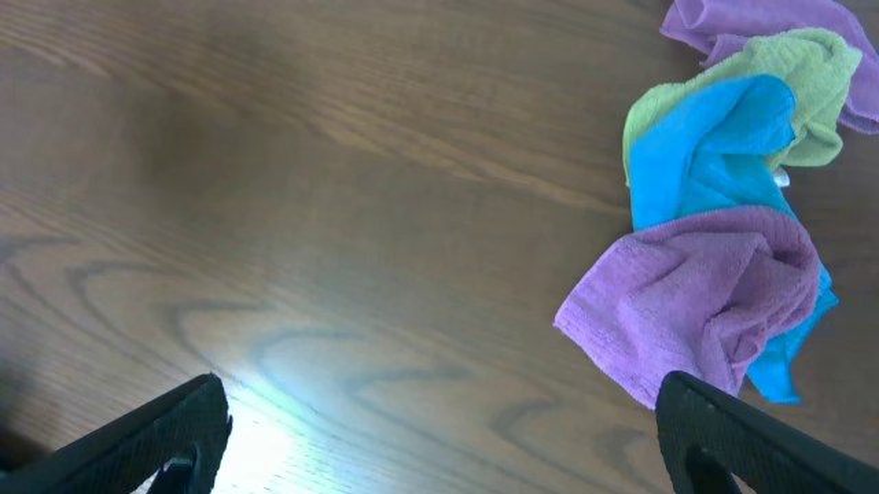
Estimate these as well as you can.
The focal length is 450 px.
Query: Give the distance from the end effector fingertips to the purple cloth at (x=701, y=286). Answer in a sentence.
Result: From the fingertips, the distance to the purple cloth at (x=701, y=286) comes to 330 mm.
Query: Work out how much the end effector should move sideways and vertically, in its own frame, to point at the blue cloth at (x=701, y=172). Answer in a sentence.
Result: The alignment correction needed for the blue cloth at (x=701, y=172) in the gripper's own frame is 228 mm right and 31 mm down.
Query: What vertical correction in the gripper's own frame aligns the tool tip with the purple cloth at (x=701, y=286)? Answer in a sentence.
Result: The up/down offset of the purple cloth at (x=701, y=286) from the tool axis, in the gripper's own frame, is 104 mm down.
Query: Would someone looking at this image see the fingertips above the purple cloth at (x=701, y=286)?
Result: No.
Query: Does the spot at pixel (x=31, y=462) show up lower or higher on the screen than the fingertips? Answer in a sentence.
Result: In the picture, the spot at pixel (x=31, y=462) appears lower than the fingertips.
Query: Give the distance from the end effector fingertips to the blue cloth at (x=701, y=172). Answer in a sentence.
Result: From the fingertips, the distance to the blue cloth at (x=701, y=172) comes to 382 mm.
